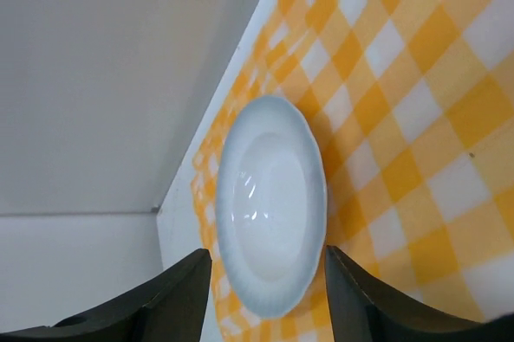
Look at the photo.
The approach-axis offset between the TCP and the white plate at (272, 192) is 12.8 cm.
Only counting the approach direction, the orange-and-white checked cloth at (425, 97) is forward of the fingertip plane by 7.9 cm.
The horizontal offset in the image from the tool tip to the orange-and-white checked cloth at (425, 97) is 8.3 cm right.
